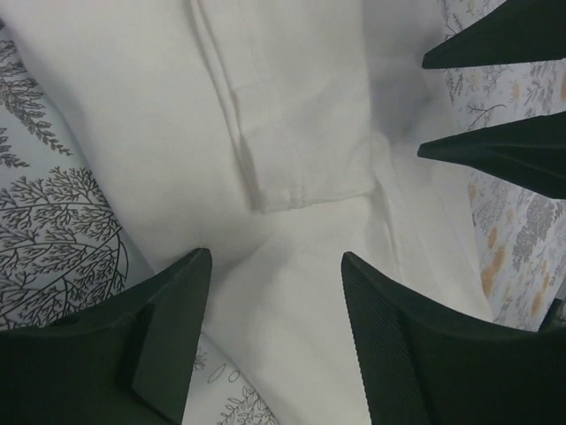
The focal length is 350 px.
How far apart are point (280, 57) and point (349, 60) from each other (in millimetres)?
44

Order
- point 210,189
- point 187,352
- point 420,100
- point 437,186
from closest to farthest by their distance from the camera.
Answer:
point 187,352, point 210,189, point 420,100, point 437,186

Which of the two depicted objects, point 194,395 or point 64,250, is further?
point 194,395

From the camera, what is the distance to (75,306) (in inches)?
5.00

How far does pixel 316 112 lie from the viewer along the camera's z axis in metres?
0.18

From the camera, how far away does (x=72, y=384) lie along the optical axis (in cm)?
5.2

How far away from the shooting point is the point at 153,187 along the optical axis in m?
0.14

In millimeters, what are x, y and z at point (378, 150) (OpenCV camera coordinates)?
(64, -41, 218)

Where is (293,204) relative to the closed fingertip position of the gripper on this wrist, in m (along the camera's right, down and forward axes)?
(0.010, -0.024, 0.027)

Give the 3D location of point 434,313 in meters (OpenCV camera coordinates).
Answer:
(0.037, 0.023, 0.080)

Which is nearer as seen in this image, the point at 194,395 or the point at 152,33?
the point at 152,33

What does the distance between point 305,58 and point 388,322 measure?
5.43 inches

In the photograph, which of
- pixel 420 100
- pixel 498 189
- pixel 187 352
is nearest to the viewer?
pixel 187 352

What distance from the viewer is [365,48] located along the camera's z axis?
0.640ft

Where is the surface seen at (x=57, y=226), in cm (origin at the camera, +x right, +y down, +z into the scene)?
(-7.6, 0.4, 11.9)

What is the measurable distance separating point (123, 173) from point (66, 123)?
24 millimetres

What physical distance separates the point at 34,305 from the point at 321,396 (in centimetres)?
17.9

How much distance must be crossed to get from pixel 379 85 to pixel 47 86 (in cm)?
17.3

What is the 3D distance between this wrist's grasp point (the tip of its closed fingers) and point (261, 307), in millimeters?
44

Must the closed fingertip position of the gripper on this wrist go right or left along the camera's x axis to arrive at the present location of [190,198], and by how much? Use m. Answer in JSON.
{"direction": "left", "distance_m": 0.035}

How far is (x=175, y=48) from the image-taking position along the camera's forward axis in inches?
5.24

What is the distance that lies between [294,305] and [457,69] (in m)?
0.22

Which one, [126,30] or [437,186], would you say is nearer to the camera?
[126,30]

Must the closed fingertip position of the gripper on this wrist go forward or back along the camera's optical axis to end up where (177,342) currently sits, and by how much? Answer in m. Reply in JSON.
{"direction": "back", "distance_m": 0.054}

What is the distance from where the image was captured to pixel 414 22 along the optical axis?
220 millimetres

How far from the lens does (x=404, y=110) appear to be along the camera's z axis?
229 millimetres

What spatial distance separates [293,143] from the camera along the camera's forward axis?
0.17 m
